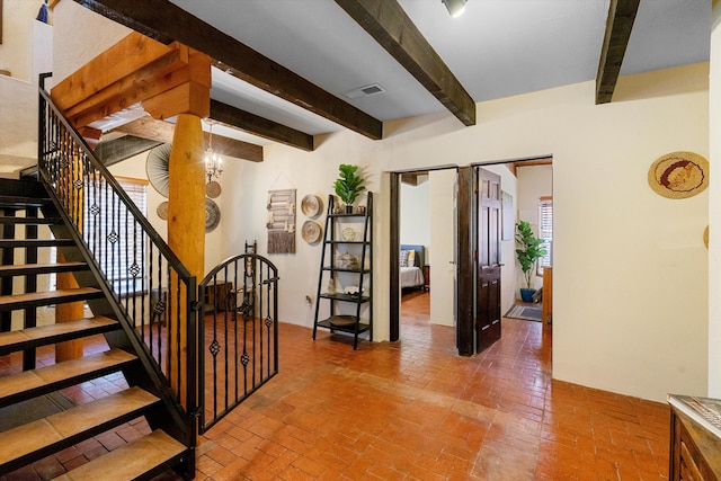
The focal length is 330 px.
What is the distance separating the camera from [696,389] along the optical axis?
2605 millimetres

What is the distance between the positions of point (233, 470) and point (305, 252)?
3150 millimetres

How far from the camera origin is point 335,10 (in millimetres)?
2004

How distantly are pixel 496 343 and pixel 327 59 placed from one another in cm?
367

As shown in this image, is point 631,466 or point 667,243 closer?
point 631,466

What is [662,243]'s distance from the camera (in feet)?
8.79

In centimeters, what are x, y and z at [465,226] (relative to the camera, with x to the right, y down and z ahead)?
(116, -15, 366)

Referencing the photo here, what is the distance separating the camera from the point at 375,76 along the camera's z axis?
114 inches

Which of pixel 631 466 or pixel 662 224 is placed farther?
pixel 662 224

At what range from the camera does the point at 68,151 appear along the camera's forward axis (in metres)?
2.83

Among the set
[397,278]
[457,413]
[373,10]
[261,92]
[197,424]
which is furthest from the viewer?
[397,278]

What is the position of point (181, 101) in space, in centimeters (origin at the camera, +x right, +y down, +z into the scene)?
(-120, -93, 223)

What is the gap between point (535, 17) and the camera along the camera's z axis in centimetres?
211

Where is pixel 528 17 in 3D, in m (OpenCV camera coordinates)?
(1.07, -1.42, 2.11)

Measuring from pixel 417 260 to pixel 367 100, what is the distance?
17.4ft

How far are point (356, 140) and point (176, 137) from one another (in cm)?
248

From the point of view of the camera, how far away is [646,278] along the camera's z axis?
108 inches

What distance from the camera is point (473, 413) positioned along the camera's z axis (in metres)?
2.50

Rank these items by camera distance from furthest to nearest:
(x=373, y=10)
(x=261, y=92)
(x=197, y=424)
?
(x=261, y=92), (x=197, y=424), (x=373, y=10)

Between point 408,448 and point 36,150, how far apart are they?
544 centimetres

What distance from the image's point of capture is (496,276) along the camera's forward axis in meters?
4.19

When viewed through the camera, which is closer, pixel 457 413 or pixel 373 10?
pixel 373 10

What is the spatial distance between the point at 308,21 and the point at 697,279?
3.44 m
